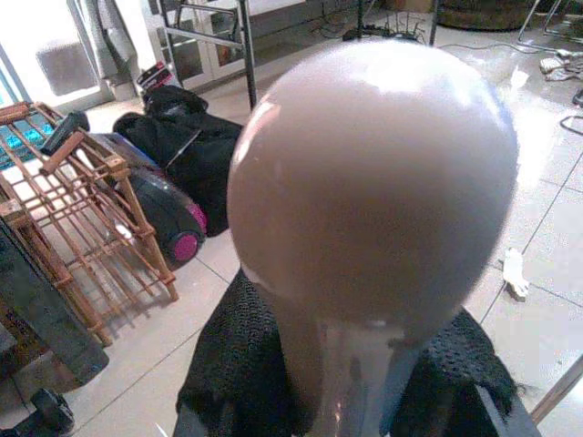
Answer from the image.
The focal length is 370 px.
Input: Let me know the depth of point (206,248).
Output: Roughly 1200 mm from the viewpoint.
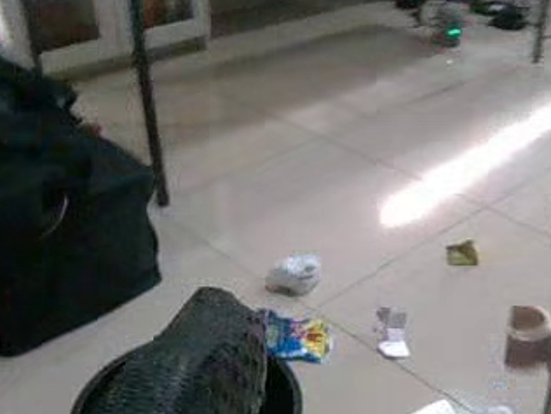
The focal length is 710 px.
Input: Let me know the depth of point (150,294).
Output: Roughly 1311 mm from the viewpoint.
